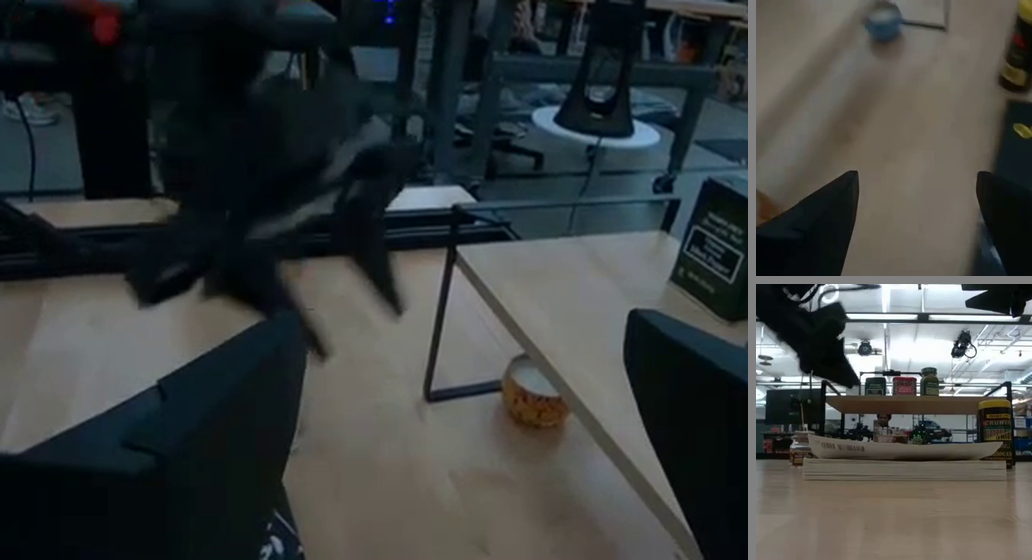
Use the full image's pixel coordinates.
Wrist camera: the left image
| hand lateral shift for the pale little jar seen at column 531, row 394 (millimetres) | right 89 |
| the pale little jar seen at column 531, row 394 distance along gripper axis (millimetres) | 307 |
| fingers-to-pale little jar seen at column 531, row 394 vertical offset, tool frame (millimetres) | down 232 |
